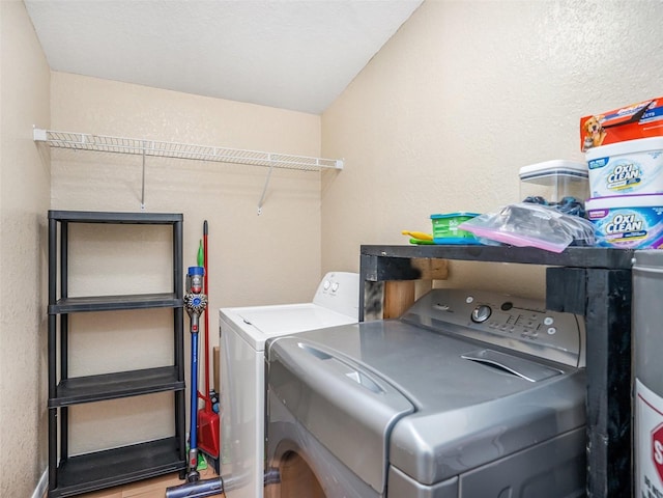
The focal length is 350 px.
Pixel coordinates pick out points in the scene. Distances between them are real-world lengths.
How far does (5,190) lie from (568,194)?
77.5 inches

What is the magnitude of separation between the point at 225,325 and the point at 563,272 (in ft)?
4.92

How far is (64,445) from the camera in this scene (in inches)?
81.9

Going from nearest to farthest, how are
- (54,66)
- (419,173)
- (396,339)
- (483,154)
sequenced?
(396,339) < (483,154) < (419,173) < (54,66)

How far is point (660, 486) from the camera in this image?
18.9 inches

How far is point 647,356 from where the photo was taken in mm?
497

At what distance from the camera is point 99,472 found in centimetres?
194

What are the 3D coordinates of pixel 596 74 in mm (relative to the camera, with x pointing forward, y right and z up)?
(960, 723, 477)

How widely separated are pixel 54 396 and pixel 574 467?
7.30 feet

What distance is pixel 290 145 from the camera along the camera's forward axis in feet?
8.86

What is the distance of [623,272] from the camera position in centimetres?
60

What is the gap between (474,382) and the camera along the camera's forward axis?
725 mm

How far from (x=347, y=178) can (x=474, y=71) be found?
1.12m

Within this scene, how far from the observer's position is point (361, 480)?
65 cm

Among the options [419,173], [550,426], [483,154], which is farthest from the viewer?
[419,173]

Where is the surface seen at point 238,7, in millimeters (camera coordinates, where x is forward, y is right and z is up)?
(1602, -422, 1097)

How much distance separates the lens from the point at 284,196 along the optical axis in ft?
8.80

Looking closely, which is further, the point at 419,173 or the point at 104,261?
the point at 104,261

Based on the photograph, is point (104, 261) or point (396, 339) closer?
point (396, 339)

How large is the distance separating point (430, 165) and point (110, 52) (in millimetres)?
1835

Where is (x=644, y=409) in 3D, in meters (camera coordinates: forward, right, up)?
(0.51, 0.45, -0.23)

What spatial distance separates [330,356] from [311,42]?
1.67m
